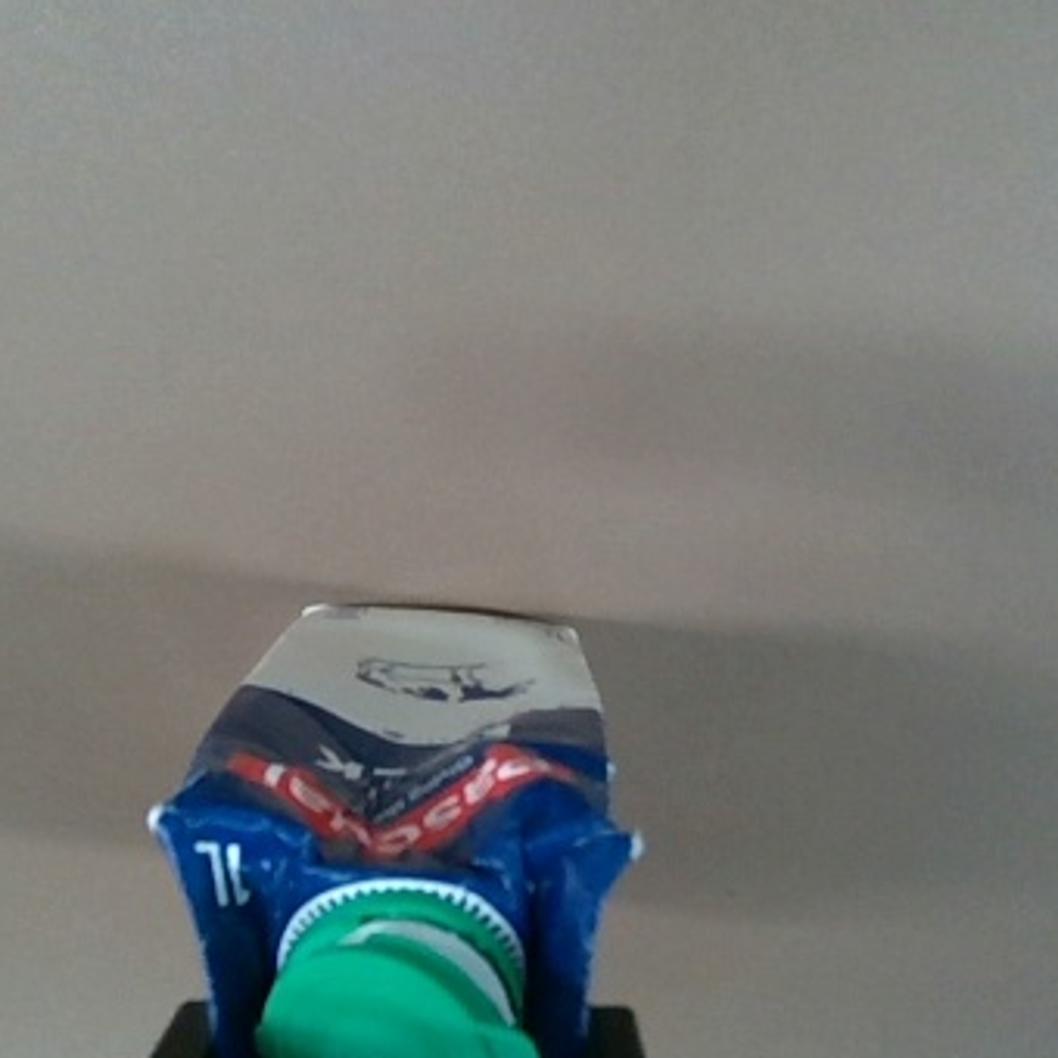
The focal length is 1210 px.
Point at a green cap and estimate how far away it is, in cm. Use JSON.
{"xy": [393, 1050], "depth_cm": 14.1}
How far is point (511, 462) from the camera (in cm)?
31.2
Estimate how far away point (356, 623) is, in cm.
29.9
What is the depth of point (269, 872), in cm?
15.5
